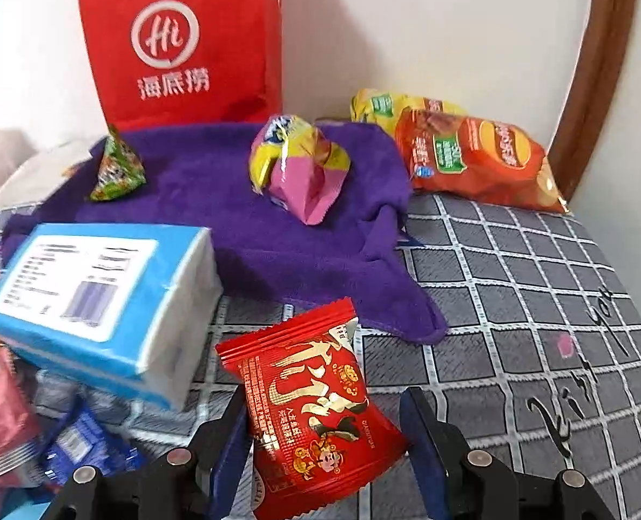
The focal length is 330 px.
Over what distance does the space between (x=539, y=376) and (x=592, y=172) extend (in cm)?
45.5

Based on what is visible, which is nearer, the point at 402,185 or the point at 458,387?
the point at 458,387

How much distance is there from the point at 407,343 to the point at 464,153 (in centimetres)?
21.1

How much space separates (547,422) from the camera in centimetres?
14.8

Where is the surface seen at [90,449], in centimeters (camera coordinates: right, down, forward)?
(-11.9, 9.0, 11.8)

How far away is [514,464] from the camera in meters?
0.13

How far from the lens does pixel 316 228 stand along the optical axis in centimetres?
26.1

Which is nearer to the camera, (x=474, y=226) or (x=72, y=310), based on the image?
(x=72, y=310)

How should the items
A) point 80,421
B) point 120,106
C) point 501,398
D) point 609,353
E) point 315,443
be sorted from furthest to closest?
point 120,106, point 609,353, point 501,398, point 80,421, point 315,443

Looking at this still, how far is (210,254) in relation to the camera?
7.16 inches

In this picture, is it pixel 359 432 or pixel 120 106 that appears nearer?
pixel 359 432

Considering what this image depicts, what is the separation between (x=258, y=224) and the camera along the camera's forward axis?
10.43 inches

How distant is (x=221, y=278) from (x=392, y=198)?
0.428ft

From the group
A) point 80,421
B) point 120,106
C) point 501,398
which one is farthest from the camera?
point 120,106

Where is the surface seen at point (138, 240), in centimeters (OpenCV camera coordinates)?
(-10.1, -1.4, 16.5)

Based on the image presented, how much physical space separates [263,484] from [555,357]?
0.679 feet

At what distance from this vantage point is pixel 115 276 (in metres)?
0.15

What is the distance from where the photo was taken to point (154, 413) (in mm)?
152

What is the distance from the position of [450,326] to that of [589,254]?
0.737 ft

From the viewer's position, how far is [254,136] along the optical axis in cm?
34.3

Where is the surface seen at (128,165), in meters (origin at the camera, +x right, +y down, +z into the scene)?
(-0.195, -0.103, 0.291)

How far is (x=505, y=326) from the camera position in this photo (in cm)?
20.0

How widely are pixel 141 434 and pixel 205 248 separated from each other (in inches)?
4.28
